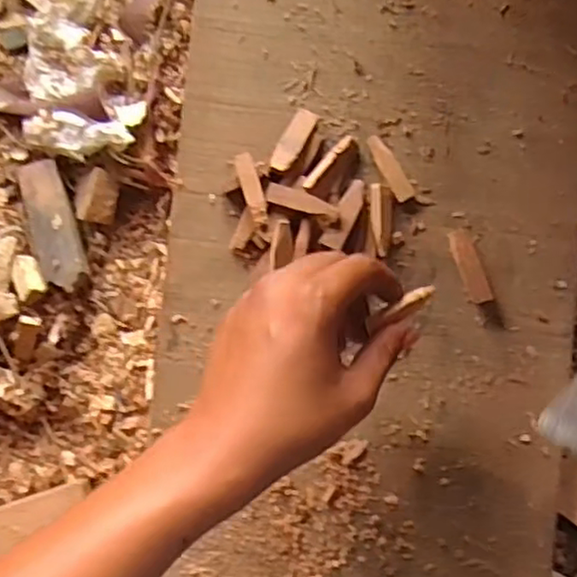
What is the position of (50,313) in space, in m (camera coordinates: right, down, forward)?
(-0.162, 0.017, 0.468)

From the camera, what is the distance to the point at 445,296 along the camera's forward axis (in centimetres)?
44.6

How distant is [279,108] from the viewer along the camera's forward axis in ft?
1.468

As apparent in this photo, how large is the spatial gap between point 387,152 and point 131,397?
237mm

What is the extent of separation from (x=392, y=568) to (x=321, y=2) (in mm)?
378

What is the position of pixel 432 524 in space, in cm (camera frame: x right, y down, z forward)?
(9.6, 15.6, 44.6)

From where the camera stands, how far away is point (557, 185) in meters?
0.446

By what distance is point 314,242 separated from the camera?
1.413 ft

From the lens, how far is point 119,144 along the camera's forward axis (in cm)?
45.5

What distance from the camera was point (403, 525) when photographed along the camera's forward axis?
1.462 ft

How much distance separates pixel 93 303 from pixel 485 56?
31.9 cm

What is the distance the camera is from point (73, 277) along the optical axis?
1.511 feet

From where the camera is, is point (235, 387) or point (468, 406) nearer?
point (235, 387)

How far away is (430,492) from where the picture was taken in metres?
0.447

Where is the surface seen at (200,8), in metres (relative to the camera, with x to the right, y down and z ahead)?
(-0.058, -0.185, 0.446)

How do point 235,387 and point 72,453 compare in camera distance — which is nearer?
point 235,387

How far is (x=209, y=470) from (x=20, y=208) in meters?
0.270

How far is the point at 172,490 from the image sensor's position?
0.300m

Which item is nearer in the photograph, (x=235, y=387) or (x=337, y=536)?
(x=235, y=387)

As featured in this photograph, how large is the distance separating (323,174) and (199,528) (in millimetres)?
231

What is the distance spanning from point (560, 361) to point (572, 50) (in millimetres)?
210
